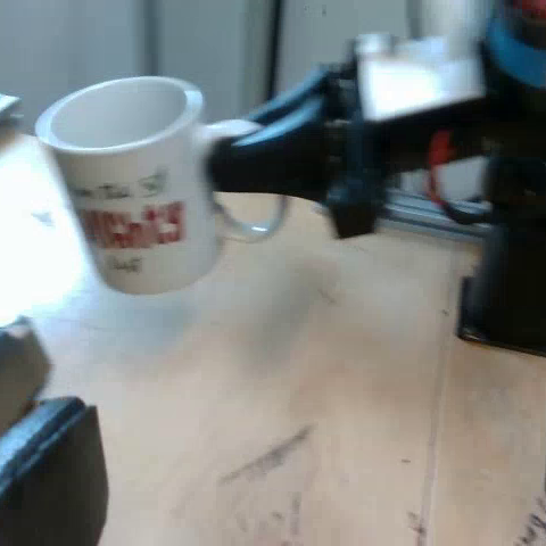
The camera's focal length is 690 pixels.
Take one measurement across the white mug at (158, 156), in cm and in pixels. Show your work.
Physical size: about 11.4 cm
Edges: (124, 79), (209, 269)
Size in pixels = sqrt((209 - 124)^2 + (269 - 79)^2) = 208 px
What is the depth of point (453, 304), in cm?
55.0
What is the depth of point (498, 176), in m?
0.39
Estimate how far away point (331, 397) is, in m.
0.46
